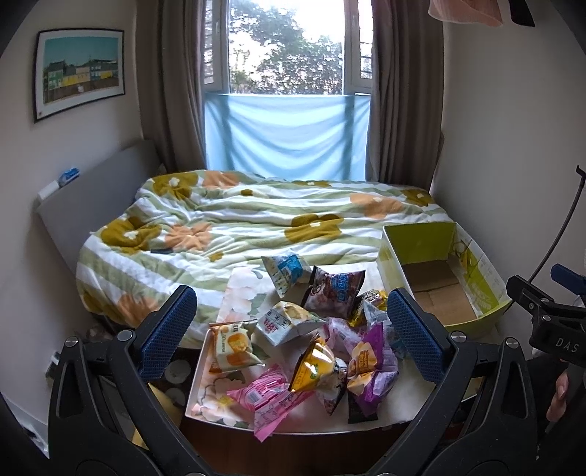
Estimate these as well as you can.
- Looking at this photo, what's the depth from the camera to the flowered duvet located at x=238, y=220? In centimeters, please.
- 114 cm.
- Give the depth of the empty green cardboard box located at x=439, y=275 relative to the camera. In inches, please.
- 21 in.
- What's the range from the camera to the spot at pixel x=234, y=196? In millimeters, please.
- 1256 mm.
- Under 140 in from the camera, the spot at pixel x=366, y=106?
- Yes.
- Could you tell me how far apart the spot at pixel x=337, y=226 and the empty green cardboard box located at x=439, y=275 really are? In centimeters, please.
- 59 cm.
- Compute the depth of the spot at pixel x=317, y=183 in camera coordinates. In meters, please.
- 1.49 m.
